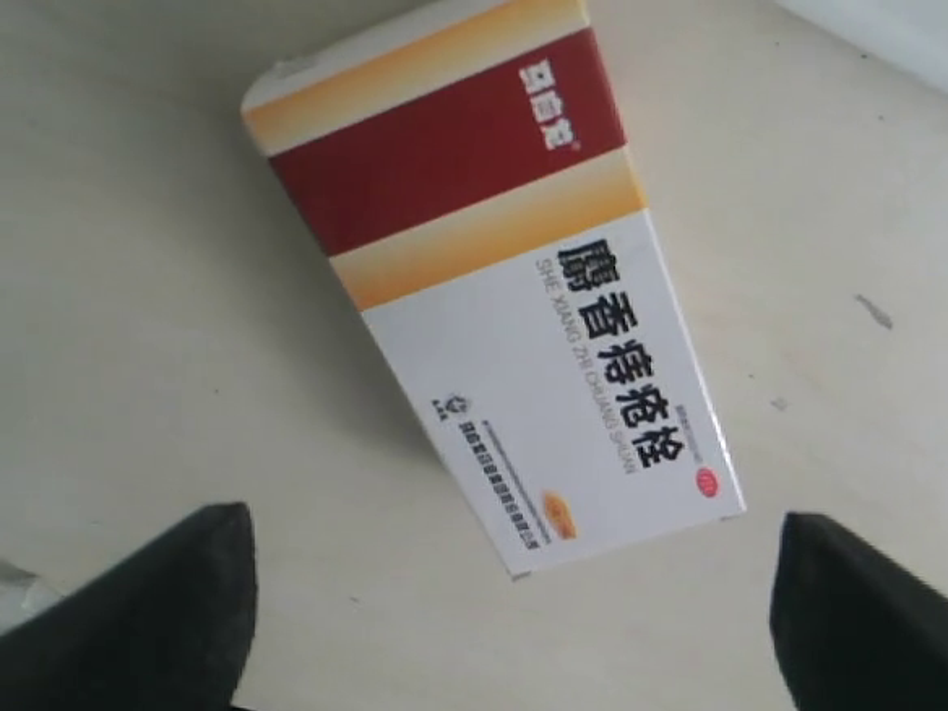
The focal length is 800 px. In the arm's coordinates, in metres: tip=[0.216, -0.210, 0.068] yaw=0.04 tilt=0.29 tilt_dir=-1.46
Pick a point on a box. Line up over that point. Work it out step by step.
Box: at (445, 146)
Where the gripper would land: (519, 369)
Offset right in the picture ≈ -0.012 m
Offset up in the picture ≈ 0.045 m
Picture right, in the arm's axes = (cos(yaw), sin(yaw)) = (cos(0.04), sin(0.04)) = (0.999, 0.040)
Picture up, in the arm's axes = (-sin(yaw), cos(yaw)) = (-0.040, 0.999)
Move = offset right * picture right + offset up * picture up = -0.012 * (0.999, 0.040) + 0.045 * (-0.040, 0.999) = (-0.014, 0.044) m
New position = tip + move = (0.216, -0.210) + (-0.014, 0.044) = (0.202, -0.166) m
Distance to move = sqrt((-0.014)^2 + 0.044^2) = 0.046 m
Already lined up (within 0.02 m)? 0.046 >= 0.02, so no
